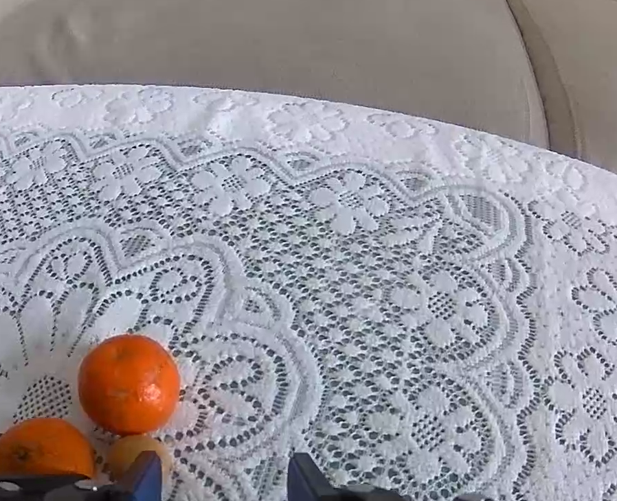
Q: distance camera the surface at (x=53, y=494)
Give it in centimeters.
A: 8.1
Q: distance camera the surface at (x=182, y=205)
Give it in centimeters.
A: 30.9
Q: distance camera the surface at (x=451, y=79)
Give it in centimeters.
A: 46.5
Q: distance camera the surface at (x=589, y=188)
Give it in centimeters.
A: 34.9
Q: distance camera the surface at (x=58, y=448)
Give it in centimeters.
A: 16.9
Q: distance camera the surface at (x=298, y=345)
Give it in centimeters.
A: 24.4
